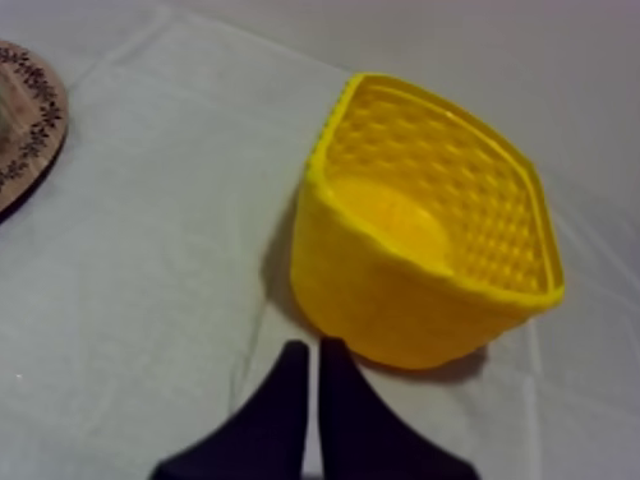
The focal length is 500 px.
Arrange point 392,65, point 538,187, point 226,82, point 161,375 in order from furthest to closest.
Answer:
point 392,65 > point 226,82 > point 538,187 > point 161,375

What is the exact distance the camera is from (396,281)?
25.3 cm

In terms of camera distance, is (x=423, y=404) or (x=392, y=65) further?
(x=392, y=65)

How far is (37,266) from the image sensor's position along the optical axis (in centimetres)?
27.7

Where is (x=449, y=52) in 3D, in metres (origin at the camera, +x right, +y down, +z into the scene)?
(0.163, -0.238, 0.585)

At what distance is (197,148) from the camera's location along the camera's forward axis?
40.8 centimetres

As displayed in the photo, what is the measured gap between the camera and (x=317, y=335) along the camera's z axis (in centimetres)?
32.3

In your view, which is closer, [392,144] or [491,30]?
[392,144]

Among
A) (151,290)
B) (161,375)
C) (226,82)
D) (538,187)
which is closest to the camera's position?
(161,375)

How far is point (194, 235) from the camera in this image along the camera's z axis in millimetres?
344

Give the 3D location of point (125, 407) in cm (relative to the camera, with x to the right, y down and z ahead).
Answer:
(-10.5, 9.0, 24.2)

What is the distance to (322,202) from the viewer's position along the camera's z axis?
25.0 cm

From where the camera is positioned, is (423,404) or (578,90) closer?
(423,404)

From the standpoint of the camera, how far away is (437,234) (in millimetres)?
445

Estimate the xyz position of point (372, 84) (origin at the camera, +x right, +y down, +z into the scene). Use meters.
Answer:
(0.042, -0.125, 0.385)

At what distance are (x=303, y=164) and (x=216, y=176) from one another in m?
0.088

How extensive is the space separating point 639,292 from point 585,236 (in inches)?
4.05

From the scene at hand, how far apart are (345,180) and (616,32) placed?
434mm

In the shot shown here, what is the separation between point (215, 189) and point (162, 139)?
71 mm

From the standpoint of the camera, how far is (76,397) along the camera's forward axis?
0.234 m

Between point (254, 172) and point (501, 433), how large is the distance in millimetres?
284

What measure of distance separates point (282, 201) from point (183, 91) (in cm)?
16.6

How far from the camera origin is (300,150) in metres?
0.457
